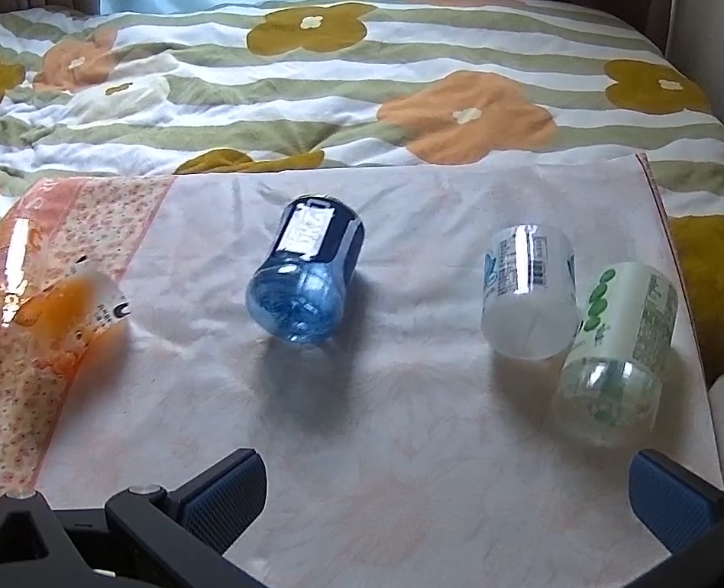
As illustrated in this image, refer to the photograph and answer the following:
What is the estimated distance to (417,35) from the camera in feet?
3.506

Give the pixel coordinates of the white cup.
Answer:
(528,290)

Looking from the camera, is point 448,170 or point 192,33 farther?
point 192,33

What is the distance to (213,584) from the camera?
65 mm

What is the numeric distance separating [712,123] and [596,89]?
0.737 ft

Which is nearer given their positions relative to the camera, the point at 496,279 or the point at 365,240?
the point at 496,279

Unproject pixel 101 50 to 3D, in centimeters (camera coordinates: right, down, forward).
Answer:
(-64.6, -58.5, 118.8)

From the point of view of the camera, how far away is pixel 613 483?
0.300 metres

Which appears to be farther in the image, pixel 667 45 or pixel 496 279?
pixel 667 45

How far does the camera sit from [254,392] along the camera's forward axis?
1.205ft

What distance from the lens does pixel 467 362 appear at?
36.9 cm

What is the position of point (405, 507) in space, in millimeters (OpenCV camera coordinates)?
(22, 121, 308)

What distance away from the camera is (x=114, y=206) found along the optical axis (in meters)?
0.516

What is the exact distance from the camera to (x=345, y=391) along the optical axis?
36.3cm

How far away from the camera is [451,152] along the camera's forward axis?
2.695 feet

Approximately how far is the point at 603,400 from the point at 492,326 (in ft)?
0.292

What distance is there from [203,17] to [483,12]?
2.112 ft

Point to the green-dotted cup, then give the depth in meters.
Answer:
(619, 355), 0.291 meters

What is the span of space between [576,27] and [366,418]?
3.711ft
